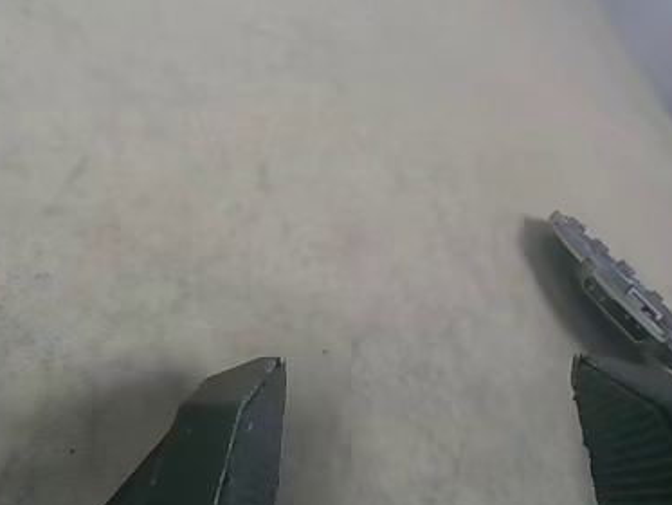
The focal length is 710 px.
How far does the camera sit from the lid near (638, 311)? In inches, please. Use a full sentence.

The distance from the camera to the lid near (638, 311) is 7.9 inches.

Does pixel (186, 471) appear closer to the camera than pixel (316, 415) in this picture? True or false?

true

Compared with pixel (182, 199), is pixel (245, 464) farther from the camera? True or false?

false

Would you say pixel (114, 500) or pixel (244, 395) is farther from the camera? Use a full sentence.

Between pixel (114, 500) and pixel (244, 395), the object deeper in the scene is pixel (244, 395).

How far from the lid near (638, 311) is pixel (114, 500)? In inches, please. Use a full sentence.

The segment joining pixel (114, 500) and the lid near (638, 311) has a length of 6.6 inches.

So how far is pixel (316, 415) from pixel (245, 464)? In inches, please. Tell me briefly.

The 3D distance between pixel (316, 415) and pixel (245, 464) comes to 1.4 inches.

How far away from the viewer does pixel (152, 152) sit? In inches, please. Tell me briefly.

Judging by eye, pixel (152, 152) is 5.4 inches from the camera.

